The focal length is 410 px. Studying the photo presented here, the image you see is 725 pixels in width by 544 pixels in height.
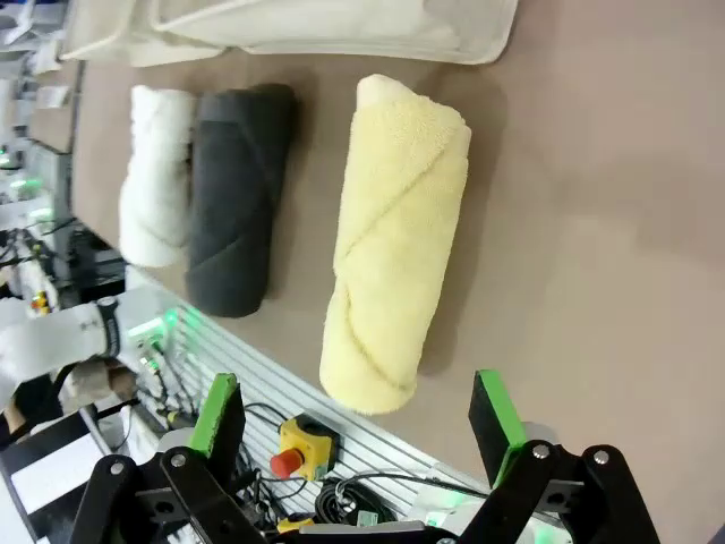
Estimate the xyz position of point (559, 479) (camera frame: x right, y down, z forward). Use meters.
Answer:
(0.050, 0.051, 0.088)

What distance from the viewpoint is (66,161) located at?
1.351 meters

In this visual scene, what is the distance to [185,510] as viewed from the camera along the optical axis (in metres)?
0.080

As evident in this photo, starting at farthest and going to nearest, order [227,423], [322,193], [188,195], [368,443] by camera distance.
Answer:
[368,443] > [188,195] > [322,193] > [227,423]

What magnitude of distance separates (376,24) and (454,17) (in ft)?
0.155

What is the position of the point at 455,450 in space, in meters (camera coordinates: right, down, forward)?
(0.079, 0.145, 0.327)

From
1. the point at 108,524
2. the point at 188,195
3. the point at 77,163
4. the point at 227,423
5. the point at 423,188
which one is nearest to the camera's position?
the point at 108,524

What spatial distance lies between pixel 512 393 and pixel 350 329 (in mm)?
133

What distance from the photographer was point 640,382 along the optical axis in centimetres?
23.3

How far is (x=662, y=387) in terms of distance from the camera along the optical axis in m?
0.224

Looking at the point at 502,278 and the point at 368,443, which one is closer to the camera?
the point at 502,278

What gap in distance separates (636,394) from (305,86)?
37.1 centimetres

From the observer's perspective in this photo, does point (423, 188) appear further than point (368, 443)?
No

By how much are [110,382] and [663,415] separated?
264.5cm

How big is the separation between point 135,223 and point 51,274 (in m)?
1.668

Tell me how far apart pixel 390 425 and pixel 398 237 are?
7.68 inches

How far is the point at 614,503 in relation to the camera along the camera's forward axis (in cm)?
7.2

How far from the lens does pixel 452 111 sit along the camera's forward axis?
0.228 m

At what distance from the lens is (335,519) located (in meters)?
0.602

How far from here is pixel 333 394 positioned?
29.5 cm

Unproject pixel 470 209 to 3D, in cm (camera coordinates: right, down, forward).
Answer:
(7.6, -5.1, 28.3)

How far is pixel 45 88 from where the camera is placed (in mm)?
1398

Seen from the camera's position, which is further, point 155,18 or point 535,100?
point 155,18
